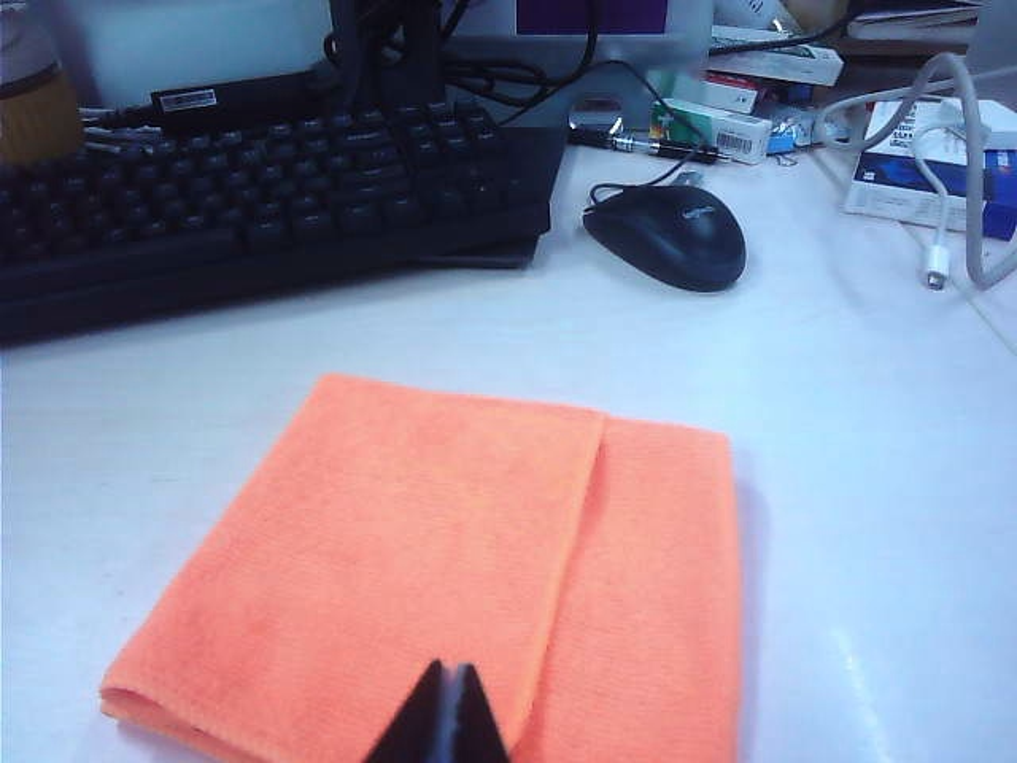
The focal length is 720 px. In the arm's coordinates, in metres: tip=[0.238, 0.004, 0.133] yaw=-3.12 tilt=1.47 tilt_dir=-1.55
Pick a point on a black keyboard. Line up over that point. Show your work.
Black keyboard: pixel (239, 191)
Where the gripper would land: below the picture
Gap right in the picture ≈ -0.155 m
Gap up in the picture ≈ 0.338 m
Picture right, in the arm's axes = (cos(yaw), sin(yaw)) = (cos(-3.12), sin(-3.12)) = (-1.000, -0.022)
Picture up, in the arm's axes = (-sin(yaw), cos(yaw)) = (0.022, -1.000)
Move = gap right × picture right + gap up × picture up = -0.155 × (-1.000, -0.022) + 0.338 × (0.022, -1.000) = (0.162, -0.335) m
New position = tip + move = (0.238, 0.004) + (0.162, -0.335) = (0.400, -0.331) m
Distance to move = √(0.162² + (-0.335)²) = 0.372 m
Lined up already (within 0.02 m)? 0.372 ≥ 0.02, so no
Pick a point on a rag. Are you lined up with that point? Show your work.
Rag: pixel (445, 573)
Where the gripper would land: below the picture
Gap right in the picture ≈ -0.021 m
Gap up in the picture ≈ 0.101 m
Picture right, in the arm's axes = (cos(yaw), sin(yaw)) = (cos(-3.12), sin(-3.12)) = (-1.000, -0.022)
Picture up, in the arm's axes = (-sin(yaw), cos(yaw)) = (0.022, -1.000)
Move = gap right × picture right + gap up × picture up = -0.021 × (-1.000, -0.022) + 0.101 × (0.022, -1.000) = (0.023, -0.101) m
New position = tip + move = (0.238, 0.004) + (0.023, -0.101) = (0.261, -0.097) m
Distance to move = √(0.023² + (-0.101)²) = 0.104 m
Lined up (within 0.02 m)? 0.104 ≥ 0.02, so no
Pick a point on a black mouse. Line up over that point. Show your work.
Black mouse: pixel (668, 239)
Where the gripper would land: below the picture
Gap right in the picture ≈ 0.083 m
Gap up in the picture ≈ 0.313 m
Picture right, in the arm's axes = (cos(yaw), sin(yaw)) = (cos(-3.12), sin(-3.12)) = (-1.000, -0.022)
Picture up, in the arm's axes = (-sin(yaw), cos(yaw)) = (0.022, -1.000)
Move = gap right × picture right + gap up × picture up = 0.083 × (-1.000, -0.022) + 0.313 × (0.022, -1.000) = (-0.076, -0.315) m
New position = tip + move = (0.238, 0.004) + (-0.076, -0.315) = (0.162, -0.311) m
Distance to move = √((-0.076)² + (-0.315)²) = 0.324 m
Lined up already (within 0.02 m)? 0.324 ≥ 0.02, so no
